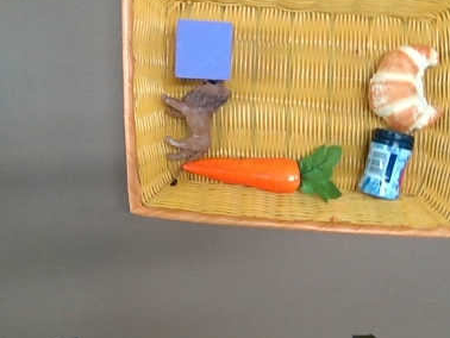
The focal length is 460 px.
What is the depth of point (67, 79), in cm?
57.1
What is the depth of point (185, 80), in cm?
56.0
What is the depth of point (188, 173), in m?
0.576
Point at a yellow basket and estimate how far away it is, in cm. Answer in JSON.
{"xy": [316, 25], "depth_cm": 54.8}
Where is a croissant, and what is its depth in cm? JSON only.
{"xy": [395, 87], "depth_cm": 51.4}
